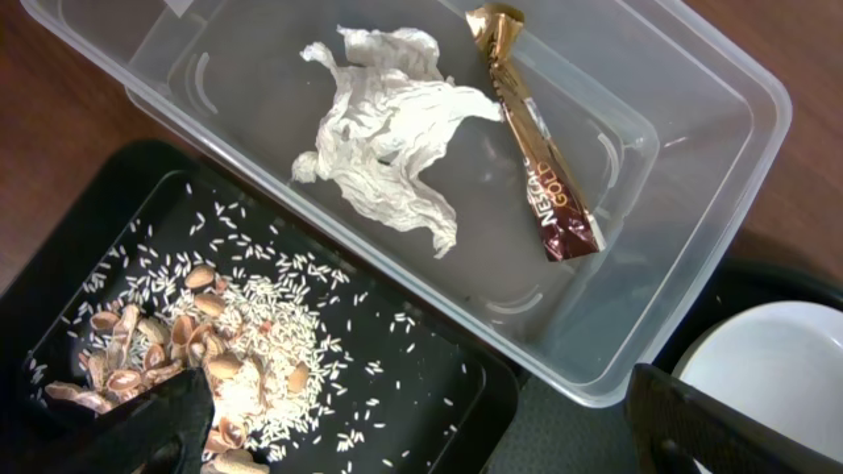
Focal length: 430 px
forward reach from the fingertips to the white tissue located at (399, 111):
17.9 centimetres.
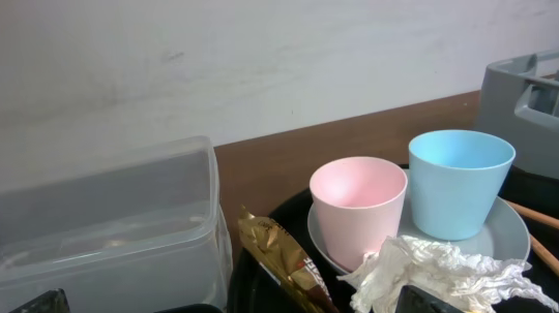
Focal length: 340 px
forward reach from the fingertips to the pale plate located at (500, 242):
17.2 centimetres.
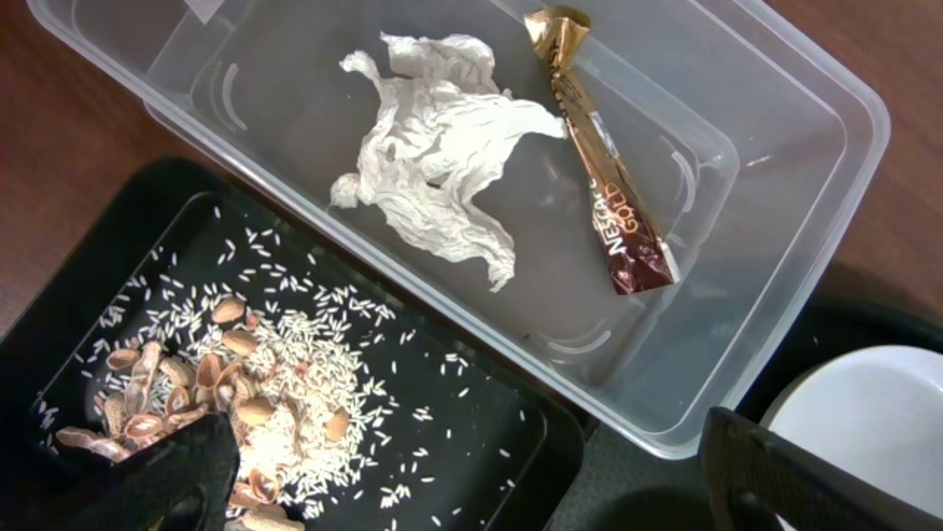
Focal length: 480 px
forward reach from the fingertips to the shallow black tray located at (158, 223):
17.9 centimetres.
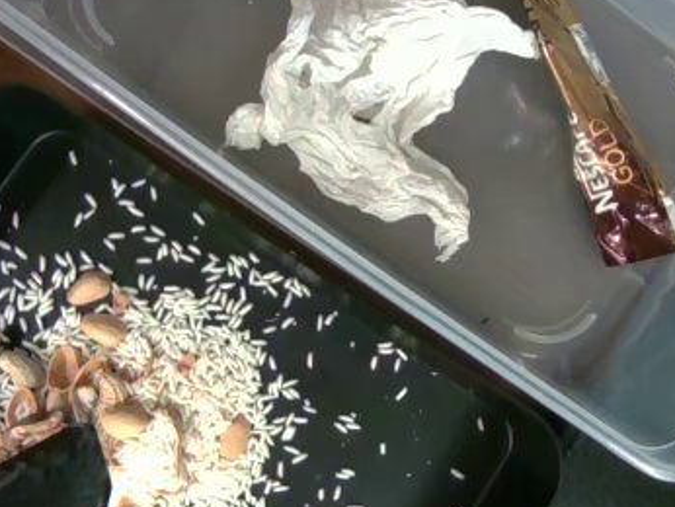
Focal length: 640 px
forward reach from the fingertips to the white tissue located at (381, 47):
17.9 centimetres.
